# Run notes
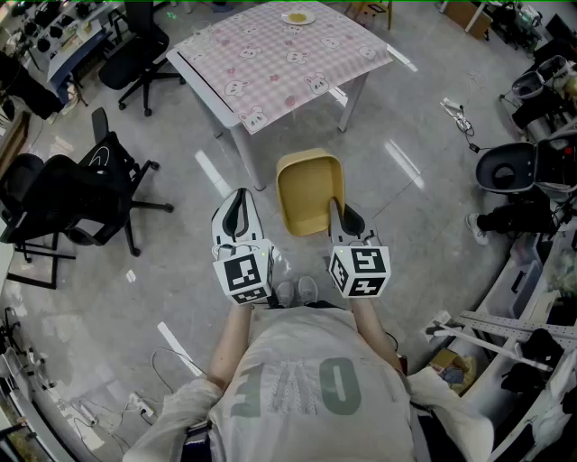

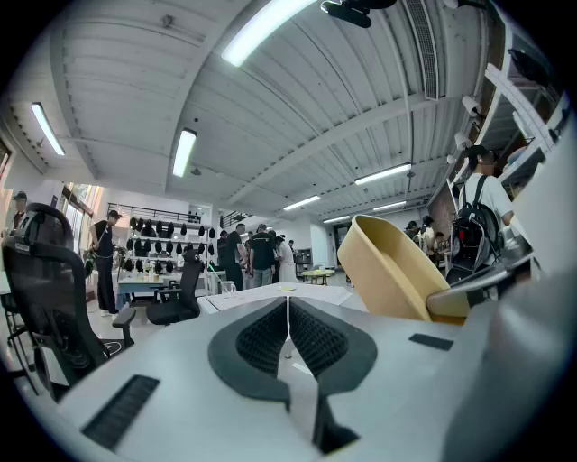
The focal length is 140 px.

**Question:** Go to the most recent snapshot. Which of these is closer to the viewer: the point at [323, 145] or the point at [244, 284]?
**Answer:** The point at [323, 145]

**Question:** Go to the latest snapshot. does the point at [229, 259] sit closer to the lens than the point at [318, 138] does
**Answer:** No

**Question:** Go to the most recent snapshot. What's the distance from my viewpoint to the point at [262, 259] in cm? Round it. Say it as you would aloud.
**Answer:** Two hundred forty-four centimetres

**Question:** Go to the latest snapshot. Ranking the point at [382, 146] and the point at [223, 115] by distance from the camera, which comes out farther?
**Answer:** The point at [382, 146]

